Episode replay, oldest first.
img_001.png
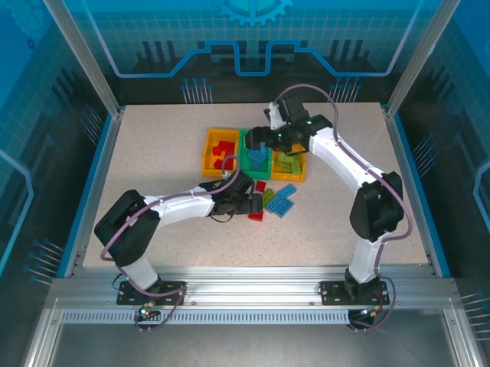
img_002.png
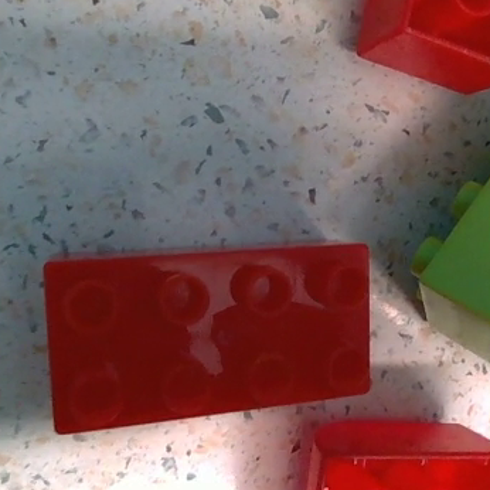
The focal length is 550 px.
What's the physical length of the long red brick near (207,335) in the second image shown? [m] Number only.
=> 0.062
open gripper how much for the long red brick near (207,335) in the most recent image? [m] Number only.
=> 0.031
